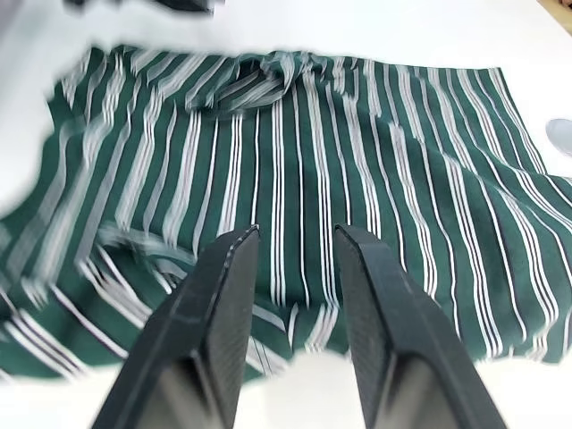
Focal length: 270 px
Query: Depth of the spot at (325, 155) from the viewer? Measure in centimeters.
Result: 23.3 cm
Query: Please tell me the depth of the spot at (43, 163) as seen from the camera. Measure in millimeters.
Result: 209 mm
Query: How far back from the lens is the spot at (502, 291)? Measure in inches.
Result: 6.9 in
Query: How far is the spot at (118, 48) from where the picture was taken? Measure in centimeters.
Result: 27.7 cm
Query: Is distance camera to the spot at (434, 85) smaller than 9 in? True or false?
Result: false
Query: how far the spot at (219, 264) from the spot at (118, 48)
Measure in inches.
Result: 12.8 in
